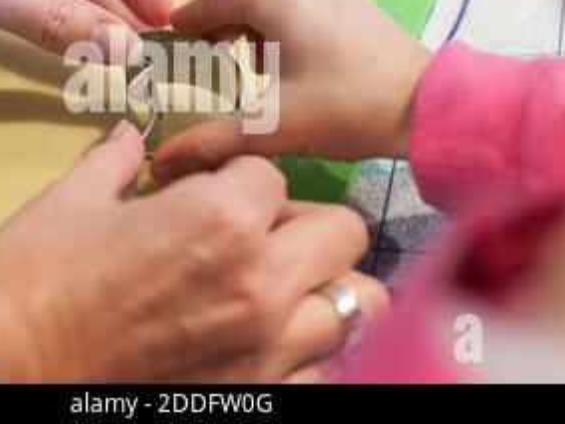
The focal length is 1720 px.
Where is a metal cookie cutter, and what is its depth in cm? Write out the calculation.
Pixel: (196, 67)
Edges: (138, 103), (226, 51)
Apparent size = sqrt((226 - 138)^2 + (103 - 51)^2) = 102 px
Actual size ≈ 4.0 cm
Distance from the camera = focal length * actual size / apparent size = 1720 * 4.0 / 102 = 67.5 cm
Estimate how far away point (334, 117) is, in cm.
62.3
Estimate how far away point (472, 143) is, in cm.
59.9
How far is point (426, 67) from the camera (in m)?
0.623
